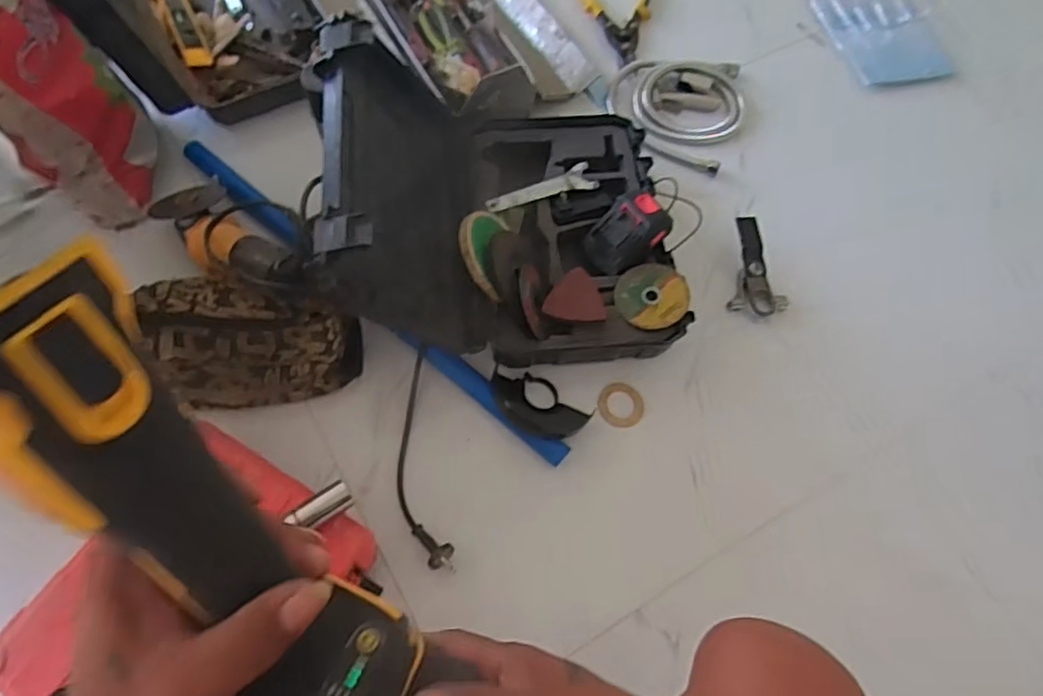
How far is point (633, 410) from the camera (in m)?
0.84
